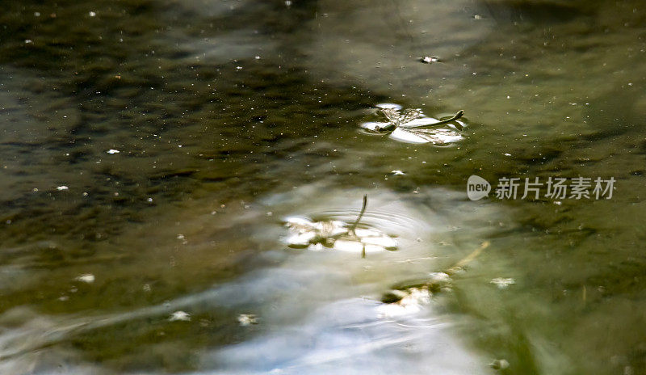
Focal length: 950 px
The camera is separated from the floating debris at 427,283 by 63 cm.
